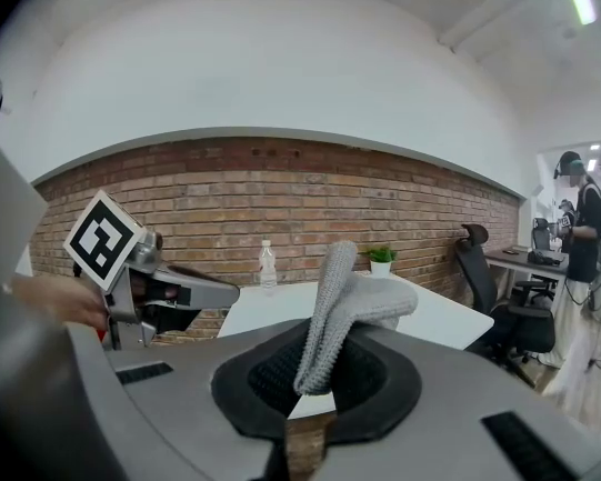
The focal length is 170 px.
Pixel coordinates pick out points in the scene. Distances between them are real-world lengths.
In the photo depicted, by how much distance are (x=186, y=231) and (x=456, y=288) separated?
1.890 metres

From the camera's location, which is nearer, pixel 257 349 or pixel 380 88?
pixel 257 349

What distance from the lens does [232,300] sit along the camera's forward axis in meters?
0.193

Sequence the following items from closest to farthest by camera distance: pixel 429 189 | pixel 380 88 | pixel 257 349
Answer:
pixel 257 349, pixel 380 88, pixel 429 189

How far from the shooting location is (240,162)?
2.380 feet

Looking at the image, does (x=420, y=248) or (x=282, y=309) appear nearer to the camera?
(x=282, y=309)

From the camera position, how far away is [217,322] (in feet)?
2.594

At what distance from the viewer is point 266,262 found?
0.650 m

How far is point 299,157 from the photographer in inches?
29.84

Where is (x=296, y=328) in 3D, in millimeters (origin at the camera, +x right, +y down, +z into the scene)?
(-3, 51, 92)

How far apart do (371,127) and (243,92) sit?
586 mm

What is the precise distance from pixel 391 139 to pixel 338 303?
34.75 inches

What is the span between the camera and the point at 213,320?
2.583ft

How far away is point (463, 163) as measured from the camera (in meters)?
0.751

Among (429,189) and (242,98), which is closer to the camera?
(242,98)

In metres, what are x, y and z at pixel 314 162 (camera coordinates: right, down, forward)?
(0.065, -0.380, 0.771)

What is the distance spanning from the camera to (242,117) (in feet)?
1.867

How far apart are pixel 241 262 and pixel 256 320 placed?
33.2cm

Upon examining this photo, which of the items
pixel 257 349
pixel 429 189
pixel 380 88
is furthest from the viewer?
pixel 429 189

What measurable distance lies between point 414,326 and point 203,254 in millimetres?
879

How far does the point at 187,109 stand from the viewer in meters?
0.527

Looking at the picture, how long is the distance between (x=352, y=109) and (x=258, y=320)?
940mm

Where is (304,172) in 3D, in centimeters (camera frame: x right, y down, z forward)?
(1.7, -32.5, 77.0)
